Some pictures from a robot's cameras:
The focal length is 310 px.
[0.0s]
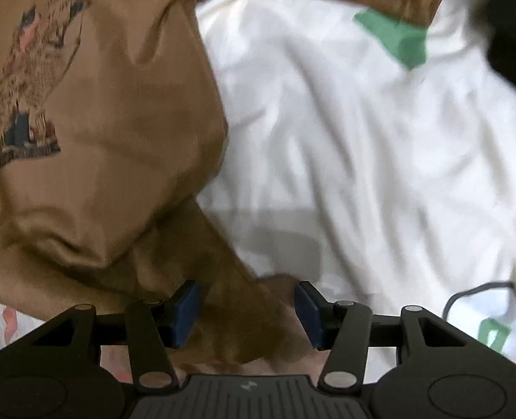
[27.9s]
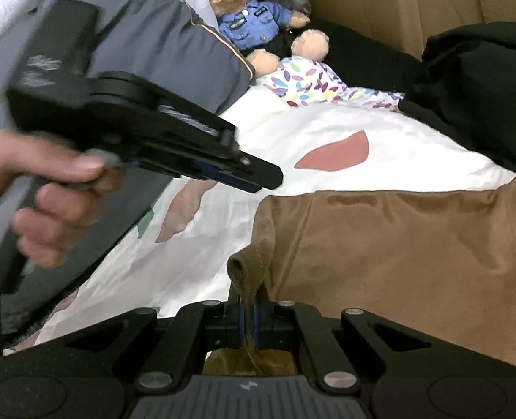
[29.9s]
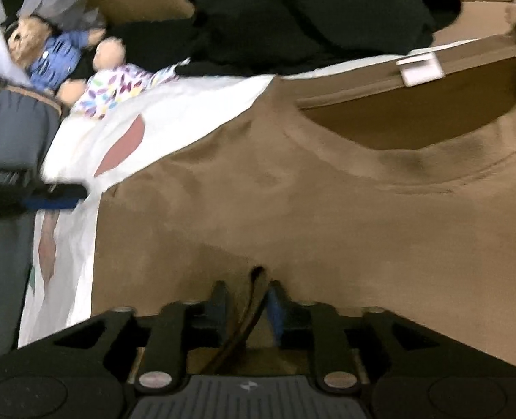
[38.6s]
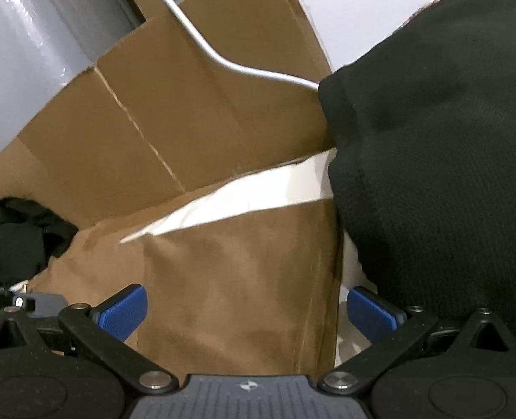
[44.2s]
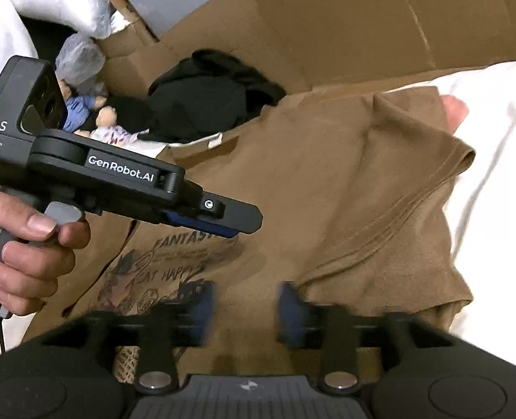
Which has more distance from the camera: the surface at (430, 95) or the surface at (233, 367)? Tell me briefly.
The surface at (430, 95) is further.
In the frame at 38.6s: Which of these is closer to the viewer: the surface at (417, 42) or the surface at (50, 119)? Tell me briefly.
the surface at (417, 42)
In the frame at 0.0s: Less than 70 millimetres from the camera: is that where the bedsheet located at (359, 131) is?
no
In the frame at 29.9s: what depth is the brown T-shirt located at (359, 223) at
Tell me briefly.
148 millimetres from the camera.
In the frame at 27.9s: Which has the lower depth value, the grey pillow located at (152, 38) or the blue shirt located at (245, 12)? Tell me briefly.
The nearer one is the grey pillow.
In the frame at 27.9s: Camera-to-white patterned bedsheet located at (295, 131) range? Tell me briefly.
Estimated at 356 millimetres.
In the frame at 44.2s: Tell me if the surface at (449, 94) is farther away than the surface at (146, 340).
yes
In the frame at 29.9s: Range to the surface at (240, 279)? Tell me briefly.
Roughly 171 millimetres.
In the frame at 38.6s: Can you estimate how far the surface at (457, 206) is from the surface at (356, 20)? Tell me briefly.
The distance is about 232 millimetres.
